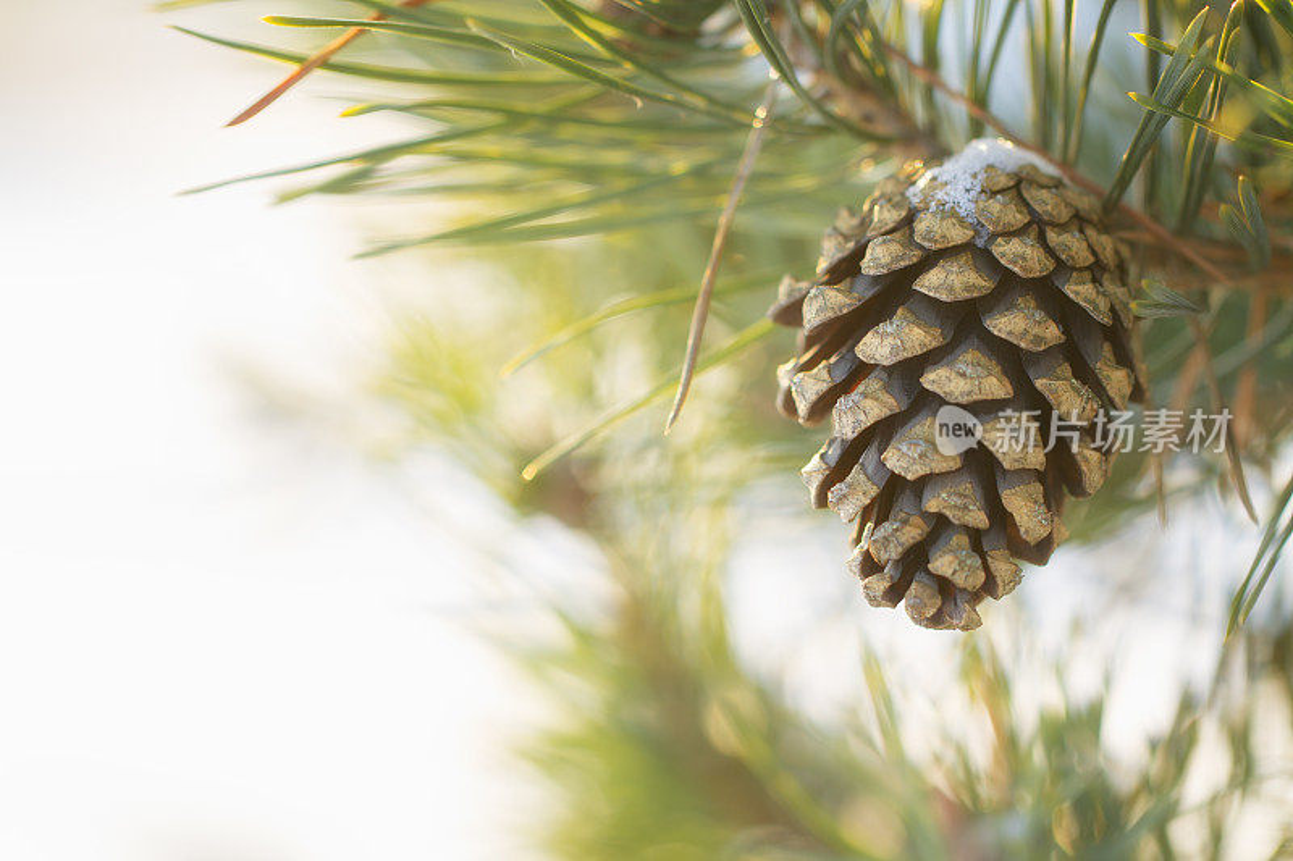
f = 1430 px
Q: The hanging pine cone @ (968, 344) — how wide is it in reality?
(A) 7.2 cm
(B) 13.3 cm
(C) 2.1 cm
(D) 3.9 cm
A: D
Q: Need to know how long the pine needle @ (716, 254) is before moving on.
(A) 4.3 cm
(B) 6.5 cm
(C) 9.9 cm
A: A
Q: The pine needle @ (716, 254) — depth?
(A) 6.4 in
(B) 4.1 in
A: A
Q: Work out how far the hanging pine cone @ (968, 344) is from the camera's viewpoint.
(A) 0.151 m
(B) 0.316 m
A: A
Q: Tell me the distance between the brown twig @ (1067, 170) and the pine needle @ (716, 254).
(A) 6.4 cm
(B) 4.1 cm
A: B
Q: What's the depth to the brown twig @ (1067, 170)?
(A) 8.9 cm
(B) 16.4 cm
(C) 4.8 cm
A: B
